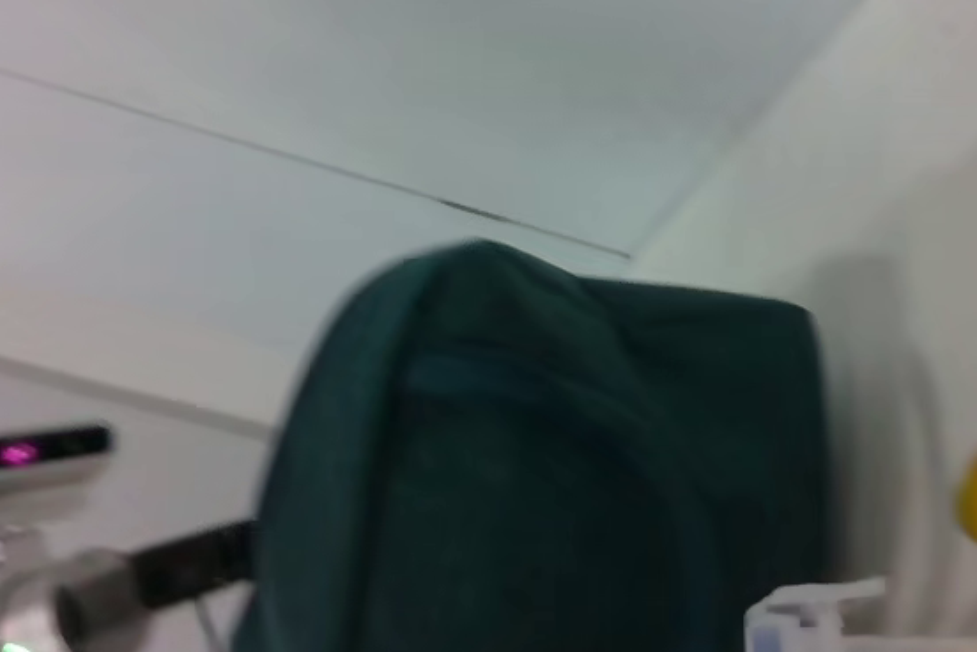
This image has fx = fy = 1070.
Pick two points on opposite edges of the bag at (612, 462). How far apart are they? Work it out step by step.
Real size ≈ 19.5 cm
Endpoints: (273, 462), (829, 462)
Size in the image = 829 − 273 = 556 px
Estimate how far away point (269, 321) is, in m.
1.071
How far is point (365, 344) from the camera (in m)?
0.353
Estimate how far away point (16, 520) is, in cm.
51.6
